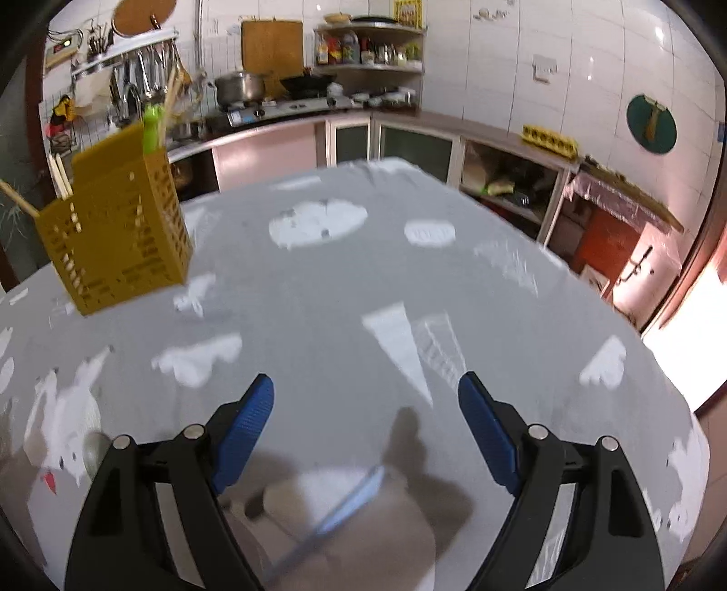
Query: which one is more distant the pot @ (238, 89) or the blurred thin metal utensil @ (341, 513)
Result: the pot
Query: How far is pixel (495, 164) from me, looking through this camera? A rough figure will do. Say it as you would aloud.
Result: one hundred twenty-six centimetres
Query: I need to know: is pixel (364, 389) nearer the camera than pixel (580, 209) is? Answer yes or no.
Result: yes
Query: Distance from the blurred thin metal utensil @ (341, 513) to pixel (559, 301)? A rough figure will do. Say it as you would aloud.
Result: twenty-five centimetres
